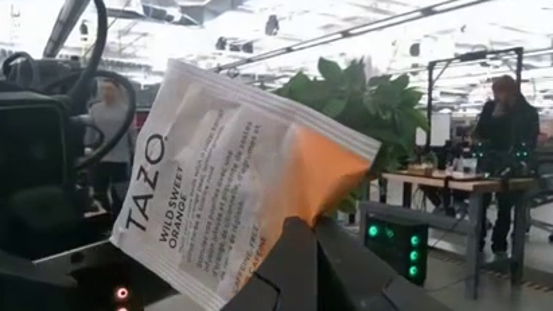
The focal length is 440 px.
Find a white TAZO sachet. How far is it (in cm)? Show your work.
Location: (249, 162)
Edge pixels: (182, 293), (278, 97)
Size in pixels = √((278 − 182)² + (293 − 97)²) = 218 px
Actual size ≈ 6.0 cm
Depth = focal length × actual size ÷ size in pixels = 440 × 6.0 ÷ 218 = 12.1 cm
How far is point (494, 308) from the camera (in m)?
2.798
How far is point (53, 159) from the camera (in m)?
0.216
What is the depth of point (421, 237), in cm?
328.0
